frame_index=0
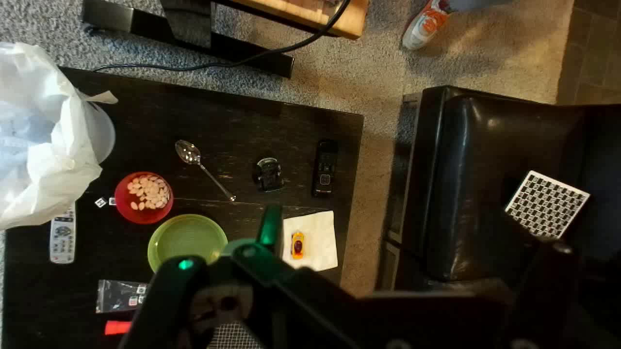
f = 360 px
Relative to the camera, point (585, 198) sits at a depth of 102.2 cm.
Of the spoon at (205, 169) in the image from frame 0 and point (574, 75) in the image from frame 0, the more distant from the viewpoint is point (574, 75) in the image from frame 0.
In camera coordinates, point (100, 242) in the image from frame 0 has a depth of 82.9 cm.
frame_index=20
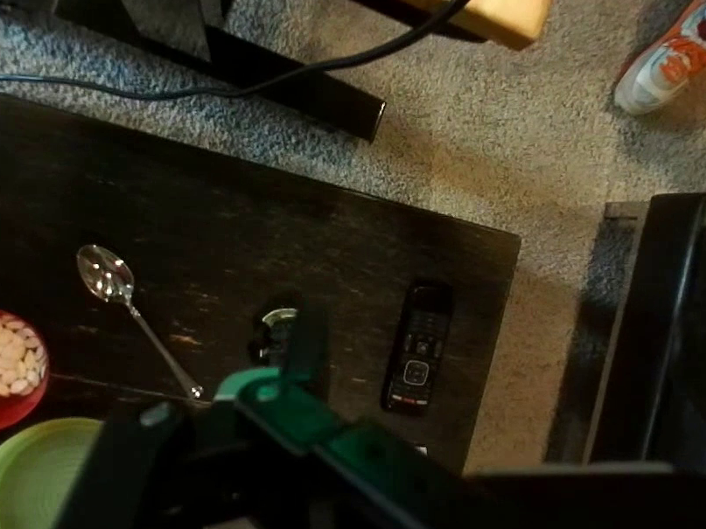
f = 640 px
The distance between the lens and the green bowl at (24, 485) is 68.2 cm.
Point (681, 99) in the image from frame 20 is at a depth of 121.5 cm.
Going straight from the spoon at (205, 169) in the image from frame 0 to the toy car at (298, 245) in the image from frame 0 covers 30.8 cm.
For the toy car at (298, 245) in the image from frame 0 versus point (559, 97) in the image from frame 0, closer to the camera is the toy car at (298, 245) in the image from frame 0.
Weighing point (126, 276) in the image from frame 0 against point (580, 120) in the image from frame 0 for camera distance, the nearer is point (126, 276) in the image from frame 0.
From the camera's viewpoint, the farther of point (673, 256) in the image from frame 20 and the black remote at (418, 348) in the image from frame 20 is point (673, 256) in the image from frame 20.
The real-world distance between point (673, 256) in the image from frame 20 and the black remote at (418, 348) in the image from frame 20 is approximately 49.0 cm.
